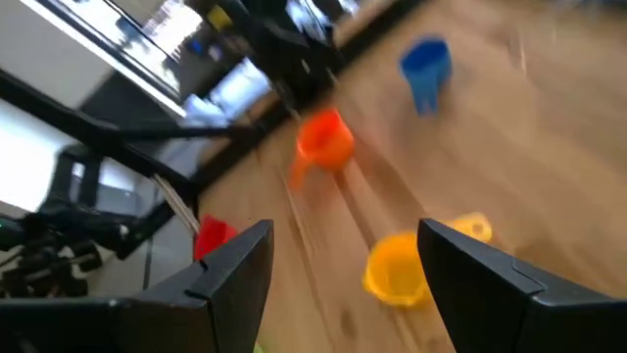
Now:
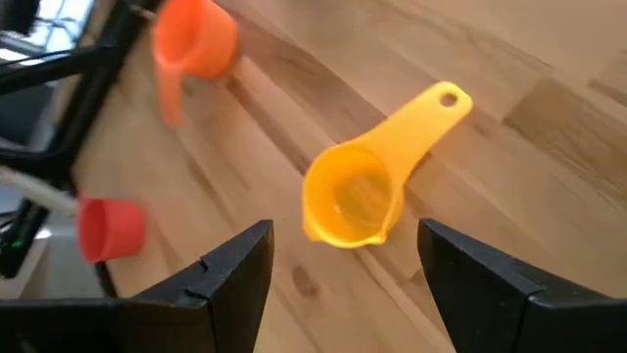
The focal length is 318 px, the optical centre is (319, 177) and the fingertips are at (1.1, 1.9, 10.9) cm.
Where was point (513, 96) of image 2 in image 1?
[522, 237]
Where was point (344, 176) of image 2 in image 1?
[398, 259]
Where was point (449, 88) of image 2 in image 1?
[479, 219]
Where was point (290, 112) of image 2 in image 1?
[372, 205]
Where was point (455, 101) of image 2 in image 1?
[481, 231]
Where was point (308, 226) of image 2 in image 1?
[365, 279]
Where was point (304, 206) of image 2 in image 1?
[365, 268]
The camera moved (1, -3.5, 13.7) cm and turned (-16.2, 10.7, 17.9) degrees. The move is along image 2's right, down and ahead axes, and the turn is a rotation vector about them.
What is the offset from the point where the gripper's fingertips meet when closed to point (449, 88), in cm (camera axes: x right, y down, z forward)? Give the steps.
Same point in image 1: (479, 219)
Lens distortion: small
Corrected for the turn = (479, 219) rotated by (16.2, -10.7, -17.9) degrees = (405, 90)
Disparity in x = 405 - 449 = -44 px
Pixels from centre = 405 - 319 = 86 px
Depth = (focal length * move right - pixels from centre * move ahead) / disparity = (318 * 1 - 86 * 13.7) / (-44) = (318 - 1178.2) / (-44) = -860.2 / (-44) = 19.6 cm
Right of the camera = (x - centre x) * depth / focal length = (449 - 319) * 19.6 / 318 = 8.0 cm
Down from the camera = (y - centre y) * depth / focal length = (88 - 177) * 19.6 / 318 = -5.5 cm
Offset = (right, down, depth) - fingertips = (8.0, -5.5, 19.6) - (1.1, 1.9, 10.9) = (6.9, -7.4, 8.7) cm
Between the fingers? no
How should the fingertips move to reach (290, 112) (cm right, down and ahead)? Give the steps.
Same point in image 1: (372, 205)
Lens distortion: small, but there's too little parallax to triangulate reliably
Depth by eye: about 30.5 cm
Right of the camera = (x - centre x) * depth / focal length = (290 - 319) * 30.5 / 318 = -2.8 cm
Down from the camera = (y - centre y) * depth / focal length = (112 - 177) * 30.5 / 318 = -6.2 cm
Offset = (right, down, depth) - fingertips = (-2.8, -6.2, 30.5) - (1.1, 1.9, 10.9) = (-3.9, -8.1, 19.6) cm
Between the fingers? no
